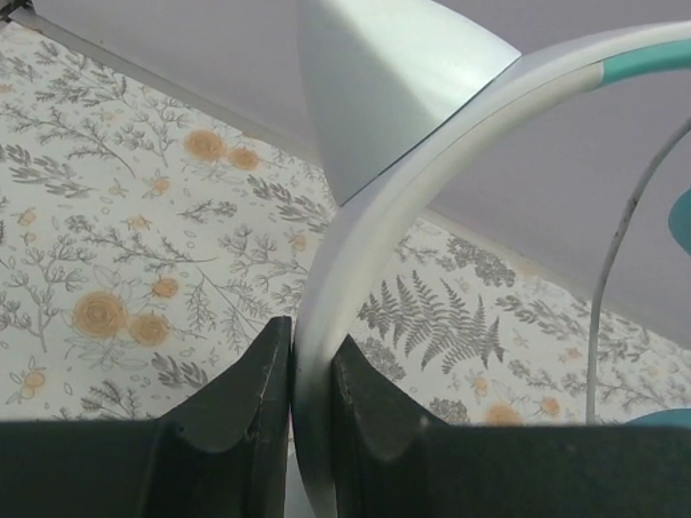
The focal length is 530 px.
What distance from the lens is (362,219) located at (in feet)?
0.352

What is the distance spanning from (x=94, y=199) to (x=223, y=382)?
412 millimetres

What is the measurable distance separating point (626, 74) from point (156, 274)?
1.299 feet

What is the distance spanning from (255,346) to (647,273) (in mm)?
566

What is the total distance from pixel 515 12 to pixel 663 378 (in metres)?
0.401

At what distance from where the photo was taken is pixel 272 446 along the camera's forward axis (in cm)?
8.3

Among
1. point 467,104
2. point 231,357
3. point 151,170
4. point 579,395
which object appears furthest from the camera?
point 579,395

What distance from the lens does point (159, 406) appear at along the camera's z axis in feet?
1.252

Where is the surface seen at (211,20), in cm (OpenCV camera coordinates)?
(-13.0, -23.0, 50.1)

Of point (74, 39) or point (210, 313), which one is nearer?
point (210, 313)

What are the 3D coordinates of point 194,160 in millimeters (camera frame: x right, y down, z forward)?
(-148, -96, 505)

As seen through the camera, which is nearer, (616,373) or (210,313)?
(210,313)

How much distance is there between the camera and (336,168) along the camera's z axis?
11.9 cm

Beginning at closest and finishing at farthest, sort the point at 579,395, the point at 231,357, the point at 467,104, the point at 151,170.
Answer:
the point at 467,104
the point at 231,357
the point at 151,170
the point at 579,395

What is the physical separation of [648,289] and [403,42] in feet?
1.907

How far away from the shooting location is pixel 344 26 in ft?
0.349

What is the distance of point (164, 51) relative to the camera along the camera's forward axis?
542 mm

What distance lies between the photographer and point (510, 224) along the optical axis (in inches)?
22.81

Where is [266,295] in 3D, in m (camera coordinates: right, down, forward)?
(-0.070, 0.032, 0.458)

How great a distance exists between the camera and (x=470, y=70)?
0.105 metres

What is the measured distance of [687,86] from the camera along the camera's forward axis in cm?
41.9

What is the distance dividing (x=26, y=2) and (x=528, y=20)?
0.519 m

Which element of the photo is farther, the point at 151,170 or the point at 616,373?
the point at 616,373
